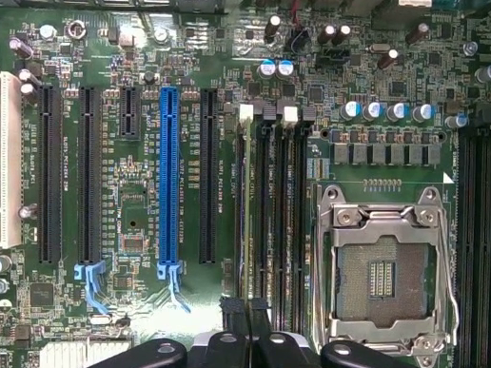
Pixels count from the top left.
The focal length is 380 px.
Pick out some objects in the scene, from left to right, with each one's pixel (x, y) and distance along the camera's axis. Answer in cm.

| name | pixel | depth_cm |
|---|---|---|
| cylindrical capacitor | [22, 49] | 18.6 |
| black PCIe slot | [49, 115] | 18.9 |
| black PCIe slot | [89, 121] | 19.2 |
| black RAM slot | [129, 116] | 19.1 |
| black PCIe slot | [208, 123] | 19.8 |
| cylindrical capacitor | [266, 68] | 19.4 |
| cylindrical capacitor | [328, 31] | 19.2 |
| cylindrical capacitor | [343, 31] | 19.2 |
| cylindrical capacitor | [351, 109] | 19.8 |
| cylindrical capacitor | [385, 61] | 20.0 |
| cylindrical capacitor | [396, 112] | 20.0 |
| cylindrical capacitor | [421, 31] | 19.6 |
| cylindrical capacitor | [424, 112] | 20.1 |

